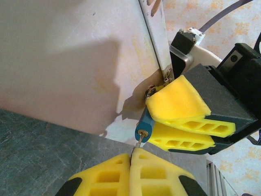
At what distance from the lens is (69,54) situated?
6.6 centimetres

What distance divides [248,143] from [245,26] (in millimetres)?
457

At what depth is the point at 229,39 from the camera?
634mm

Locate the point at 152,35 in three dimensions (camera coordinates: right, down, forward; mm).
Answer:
(14, -36, 90)

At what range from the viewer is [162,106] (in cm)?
10.3

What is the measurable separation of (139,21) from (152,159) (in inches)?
2.69

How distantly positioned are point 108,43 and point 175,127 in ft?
0.233

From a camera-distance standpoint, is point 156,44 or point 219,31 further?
point 219,31

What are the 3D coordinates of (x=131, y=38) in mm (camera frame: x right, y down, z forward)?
(2, -31, 84)

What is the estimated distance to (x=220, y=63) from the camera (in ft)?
0.504

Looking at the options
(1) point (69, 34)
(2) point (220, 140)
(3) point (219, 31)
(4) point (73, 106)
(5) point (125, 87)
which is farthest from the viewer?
(3) point (219, 31)

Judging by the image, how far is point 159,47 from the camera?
0.102 m

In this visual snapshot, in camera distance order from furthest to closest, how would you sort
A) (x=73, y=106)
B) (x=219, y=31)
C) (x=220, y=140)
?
(x=219, y=31) → (x=220, y=140) → (x=73, y=106)

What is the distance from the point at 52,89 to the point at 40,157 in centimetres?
15.1

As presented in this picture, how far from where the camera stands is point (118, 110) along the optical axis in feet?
0.378

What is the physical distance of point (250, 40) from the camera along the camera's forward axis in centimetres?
60.6

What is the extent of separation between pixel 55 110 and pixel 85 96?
1.6 cm

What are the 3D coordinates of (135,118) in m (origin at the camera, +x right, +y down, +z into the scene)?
(0.006, 0.018, 0.141)

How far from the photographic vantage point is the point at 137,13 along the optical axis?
0.078 metres

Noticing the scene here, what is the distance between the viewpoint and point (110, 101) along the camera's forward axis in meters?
0.103

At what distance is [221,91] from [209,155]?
70.2 centimetres

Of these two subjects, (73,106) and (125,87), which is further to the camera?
(125,87)

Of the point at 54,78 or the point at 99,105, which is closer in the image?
the point at 54,78
